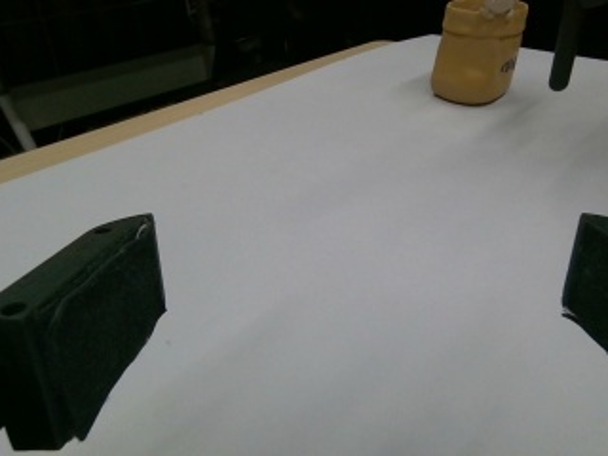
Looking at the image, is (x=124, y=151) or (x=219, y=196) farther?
(x=124, y=151)

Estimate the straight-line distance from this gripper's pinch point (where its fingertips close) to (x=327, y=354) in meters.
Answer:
0.078

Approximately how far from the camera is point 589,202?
245mm

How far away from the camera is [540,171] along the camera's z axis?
0.911 feet

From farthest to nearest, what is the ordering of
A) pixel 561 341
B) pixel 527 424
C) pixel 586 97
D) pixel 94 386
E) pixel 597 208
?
pixel 586 97 → pixel 597 208 → pixel 561 341 → pixel 527 424 → pixel 94 386

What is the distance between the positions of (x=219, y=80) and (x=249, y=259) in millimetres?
1072

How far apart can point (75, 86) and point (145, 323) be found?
164.3 centimetres

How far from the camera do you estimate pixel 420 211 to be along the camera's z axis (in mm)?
251

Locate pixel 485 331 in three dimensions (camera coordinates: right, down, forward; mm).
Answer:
(80, 46, 176)

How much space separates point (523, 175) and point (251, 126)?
0.228 meters

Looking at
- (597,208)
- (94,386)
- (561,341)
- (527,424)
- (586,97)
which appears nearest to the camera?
(94,386)

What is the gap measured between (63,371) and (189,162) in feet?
0.906

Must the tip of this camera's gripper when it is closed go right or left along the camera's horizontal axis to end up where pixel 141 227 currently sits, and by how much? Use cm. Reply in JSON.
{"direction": "left", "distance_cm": 5.2}

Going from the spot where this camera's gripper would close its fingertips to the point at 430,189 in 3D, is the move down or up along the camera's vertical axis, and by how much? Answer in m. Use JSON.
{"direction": "up", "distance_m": 0.034}

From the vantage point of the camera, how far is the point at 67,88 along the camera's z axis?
57.36 inches

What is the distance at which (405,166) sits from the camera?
0.972 feet

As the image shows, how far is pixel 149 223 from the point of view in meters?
0.091

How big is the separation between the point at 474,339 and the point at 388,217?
0.096 m

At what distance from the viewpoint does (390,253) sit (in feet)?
0.731

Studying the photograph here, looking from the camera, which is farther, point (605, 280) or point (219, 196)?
point (219, 196)

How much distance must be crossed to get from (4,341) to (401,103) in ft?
1.259

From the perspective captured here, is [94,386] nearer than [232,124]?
Yes

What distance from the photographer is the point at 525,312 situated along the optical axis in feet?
0.598

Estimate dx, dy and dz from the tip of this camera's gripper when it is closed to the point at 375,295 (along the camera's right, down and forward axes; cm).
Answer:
(1.7, 2.5, 8.7)

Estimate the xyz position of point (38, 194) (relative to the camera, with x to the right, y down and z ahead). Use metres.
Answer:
(-0.186, -0.023, 0.304)

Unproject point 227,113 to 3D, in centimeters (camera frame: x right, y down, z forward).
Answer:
(-7.3, -11.0, 40.2)

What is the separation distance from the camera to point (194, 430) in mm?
155
